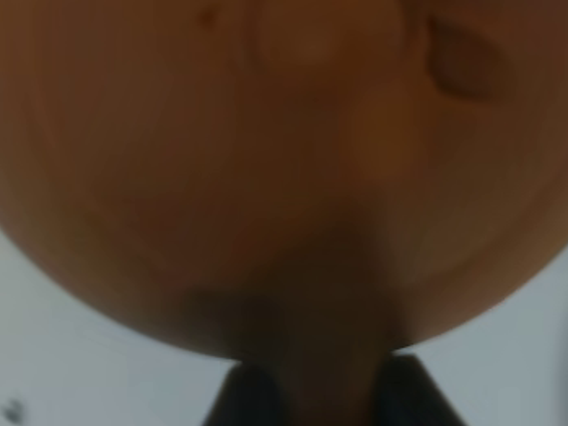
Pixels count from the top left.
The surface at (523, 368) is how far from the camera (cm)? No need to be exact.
24 centimetres.
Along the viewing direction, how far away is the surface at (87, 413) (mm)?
The camera is 221 millimetres from the surface at (87, 413).
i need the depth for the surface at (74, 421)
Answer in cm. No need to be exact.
Estimated at 22 centimetres.
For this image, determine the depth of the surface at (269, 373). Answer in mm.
It's about 112 millimetres away.
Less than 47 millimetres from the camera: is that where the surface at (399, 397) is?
no
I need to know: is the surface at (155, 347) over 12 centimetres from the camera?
yes
